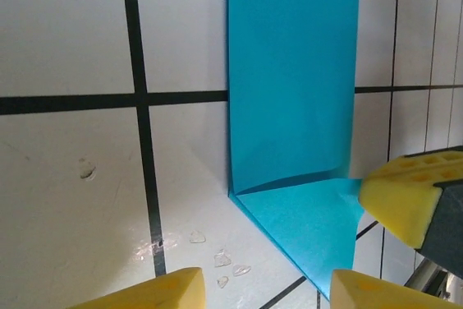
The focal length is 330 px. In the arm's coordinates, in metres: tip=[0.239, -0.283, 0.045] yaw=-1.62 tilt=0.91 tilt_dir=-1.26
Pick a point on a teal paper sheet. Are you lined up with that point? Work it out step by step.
Teal paper sheet: pixel (292, 16)
Where the gripper would land if lowered straight down: (188, 250)
Offset right in the picture ≈ 0.059 m
Offset up in the picture ≈ 0.090 m
Picture right, in the arm's axes = (cos(yaw), sin(yaw)) = (cos(-1.62), sin(-1.62)) = (-0.049, -0.999)
Picture up, in the arm's axes = (-sin(yaw), cos(yaw)) = (0.999, -0.049)
Move = offset right × picture right + offset up × picture up = 0.059 × (-0.049, -0.999) + 0.090 × (0.999, -0.049) = (0.087, -0.063) m
Goal = tip + move = (0.239, -0.283) + (0.087, -0.063) = (0.326, -0.346) m
Distance to move = √(0.087² + (-0.063)²) = 0.107 m
Lined up (within 0.02 m)? 0.107 ≥ 0.02, so no
